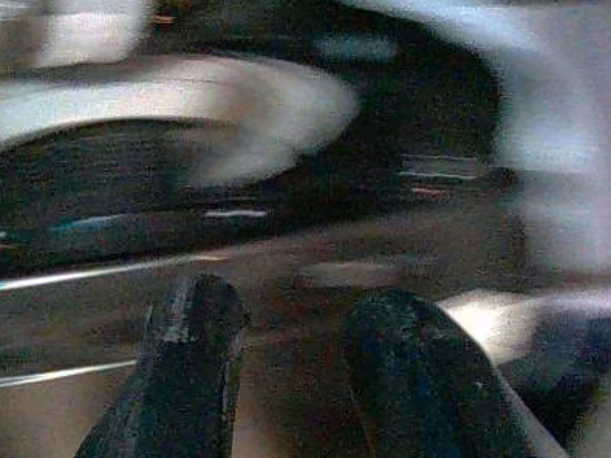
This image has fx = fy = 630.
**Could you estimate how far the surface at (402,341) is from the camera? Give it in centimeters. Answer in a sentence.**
The camera sees the surface at (402,341) at a depth of 7.8 centimeters.

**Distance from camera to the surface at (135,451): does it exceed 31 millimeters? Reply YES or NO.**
YES

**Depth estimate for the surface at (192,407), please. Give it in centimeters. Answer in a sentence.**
In this image, the depth of the surface at (192,407) is roughly 6.7 centimeters.

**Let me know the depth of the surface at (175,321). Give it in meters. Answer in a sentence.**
In camera coordinates, the surface at (175,321) has a depth of 0.078 meters.

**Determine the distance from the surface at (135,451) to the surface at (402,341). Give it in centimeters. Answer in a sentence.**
The surface at (402,341) lies at a distance from the surface at (135,451) of about 3.5 centimeters.

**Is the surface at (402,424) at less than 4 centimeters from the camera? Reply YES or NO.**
NO

